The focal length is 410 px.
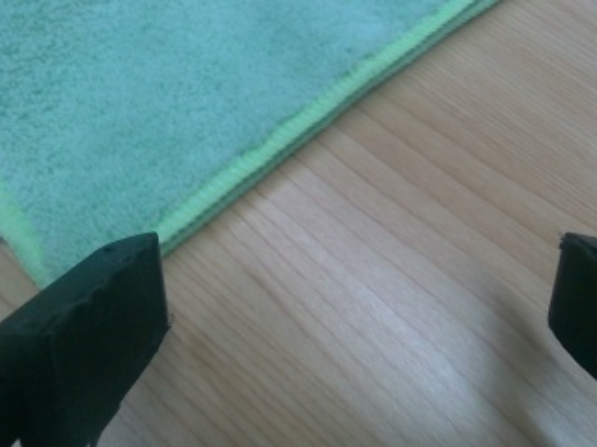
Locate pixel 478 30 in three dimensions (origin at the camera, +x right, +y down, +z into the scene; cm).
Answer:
(7.0, -7.5, 15.2)

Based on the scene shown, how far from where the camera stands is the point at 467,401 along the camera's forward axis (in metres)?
0.095

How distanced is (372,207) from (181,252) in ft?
0.186

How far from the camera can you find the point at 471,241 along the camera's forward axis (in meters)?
0.113

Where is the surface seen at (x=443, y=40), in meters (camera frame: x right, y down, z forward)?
(0.055, -0.070, 0.151)

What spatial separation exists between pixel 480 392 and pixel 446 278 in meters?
0.029

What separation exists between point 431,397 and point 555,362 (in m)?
0.033

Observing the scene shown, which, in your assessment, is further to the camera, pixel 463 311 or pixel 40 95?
pixel 40 95

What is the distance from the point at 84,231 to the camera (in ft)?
0.380

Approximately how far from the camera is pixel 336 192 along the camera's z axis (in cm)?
12.3

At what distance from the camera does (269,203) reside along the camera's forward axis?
0.123 meters

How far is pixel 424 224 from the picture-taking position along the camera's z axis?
116 mm

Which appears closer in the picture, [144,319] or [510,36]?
[144,319]

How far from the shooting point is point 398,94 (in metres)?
0.139

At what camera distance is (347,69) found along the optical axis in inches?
5.30

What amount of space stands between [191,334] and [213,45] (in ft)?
0.329

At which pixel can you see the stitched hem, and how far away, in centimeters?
(299, 140), 12.9 centimeters

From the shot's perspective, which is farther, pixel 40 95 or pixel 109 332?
pixel 40 95
